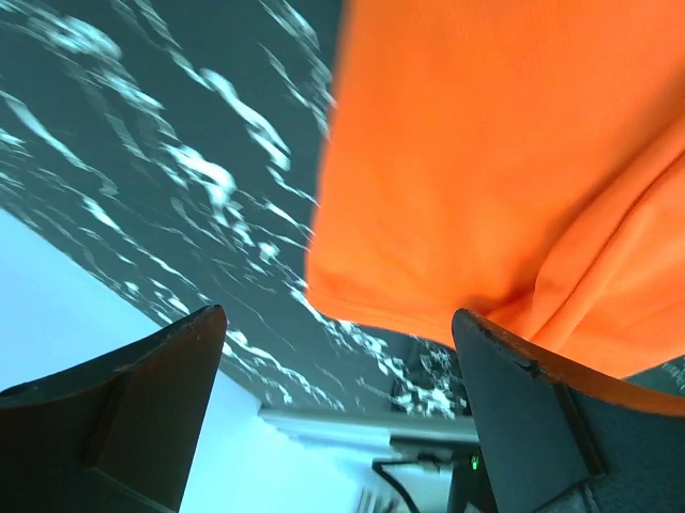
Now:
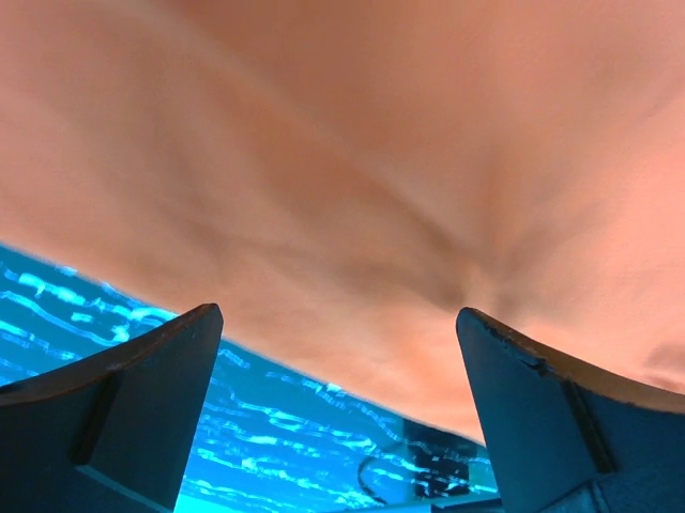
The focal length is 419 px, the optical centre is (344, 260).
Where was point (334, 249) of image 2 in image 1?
out of view
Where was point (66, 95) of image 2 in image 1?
out of view
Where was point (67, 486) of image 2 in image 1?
on the gripper
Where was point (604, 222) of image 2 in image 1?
out of view
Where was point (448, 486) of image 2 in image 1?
hidden
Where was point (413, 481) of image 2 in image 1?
hidden
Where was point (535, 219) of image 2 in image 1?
out of view
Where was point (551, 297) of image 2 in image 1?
out of view
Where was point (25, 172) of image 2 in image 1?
out of view
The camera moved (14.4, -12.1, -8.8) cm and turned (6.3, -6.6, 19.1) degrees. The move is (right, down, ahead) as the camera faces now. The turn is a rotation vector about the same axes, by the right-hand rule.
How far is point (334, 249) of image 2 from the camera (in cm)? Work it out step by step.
In image 1: out of view, so can't triangulate
Estimated depth ≈ 14.5 cm
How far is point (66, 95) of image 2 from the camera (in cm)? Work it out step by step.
In image 1: out of view, so can't triangulate
Estimated depth ≈ 11.3 cm
